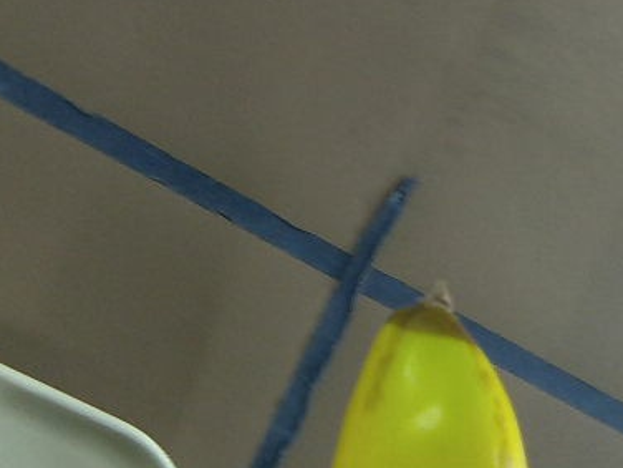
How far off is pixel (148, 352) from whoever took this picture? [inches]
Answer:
9.9 inches
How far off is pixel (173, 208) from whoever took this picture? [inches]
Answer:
10.0 inches
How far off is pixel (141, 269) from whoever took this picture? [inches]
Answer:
9.9 inches
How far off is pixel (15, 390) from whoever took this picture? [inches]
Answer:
9.4 inches
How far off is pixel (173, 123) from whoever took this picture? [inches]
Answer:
10.0 inches
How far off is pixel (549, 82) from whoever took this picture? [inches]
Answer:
11.1 inches
